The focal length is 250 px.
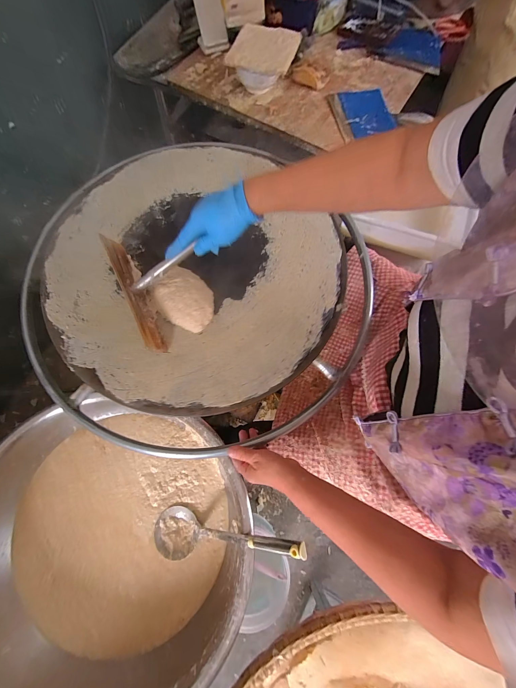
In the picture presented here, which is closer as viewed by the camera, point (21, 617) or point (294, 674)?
point (294, 674)

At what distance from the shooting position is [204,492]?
2.015ft

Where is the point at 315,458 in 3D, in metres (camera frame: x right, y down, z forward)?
(0.104, 0.216, 0.478)

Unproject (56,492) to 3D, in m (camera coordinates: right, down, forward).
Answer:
(-0.503, 0.368, 0.590)

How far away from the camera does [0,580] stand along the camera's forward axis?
0.502m

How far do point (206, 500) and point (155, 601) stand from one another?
0.737ft

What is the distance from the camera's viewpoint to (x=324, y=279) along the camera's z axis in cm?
49.2

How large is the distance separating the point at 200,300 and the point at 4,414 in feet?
3.373

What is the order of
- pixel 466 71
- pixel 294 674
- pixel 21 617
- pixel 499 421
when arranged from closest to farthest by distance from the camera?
pixel 499 421, pixel 294 674, pixel 21 617, pixel 466 71

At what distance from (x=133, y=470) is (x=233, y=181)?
2.401 feet

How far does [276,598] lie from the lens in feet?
2.236

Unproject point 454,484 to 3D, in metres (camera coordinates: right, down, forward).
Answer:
(0.167, 0.120, 0.225)

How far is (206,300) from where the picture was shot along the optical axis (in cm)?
44.5

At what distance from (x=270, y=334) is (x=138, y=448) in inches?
11.95

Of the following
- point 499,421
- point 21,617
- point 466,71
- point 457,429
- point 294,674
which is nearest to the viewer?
point 499,421

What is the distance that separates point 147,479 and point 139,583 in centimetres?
21.2

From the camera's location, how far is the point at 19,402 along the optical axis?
2.993ft

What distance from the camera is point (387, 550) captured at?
0.297 metres

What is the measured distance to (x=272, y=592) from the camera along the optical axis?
2.288 ft

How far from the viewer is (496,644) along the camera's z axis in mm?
207

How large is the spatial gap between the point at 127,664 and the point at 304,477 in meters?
0.586

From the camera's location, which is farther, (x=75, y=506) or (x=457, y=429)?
(x=75, y=506)

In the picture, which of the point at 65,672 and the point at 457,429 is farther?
the point at 65,672
